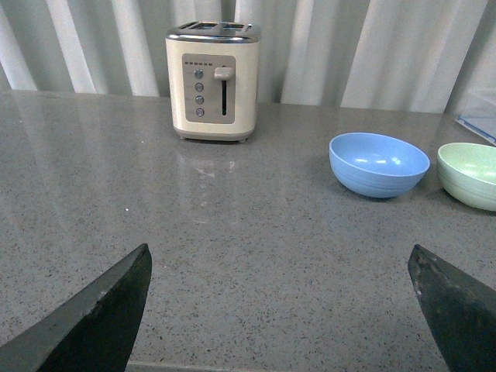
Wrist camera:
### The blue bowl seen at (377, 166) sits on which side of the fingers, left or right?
Right.

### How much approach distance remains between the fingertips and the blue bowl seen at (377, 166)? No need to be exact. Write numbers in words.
Thirty-five centimetres.

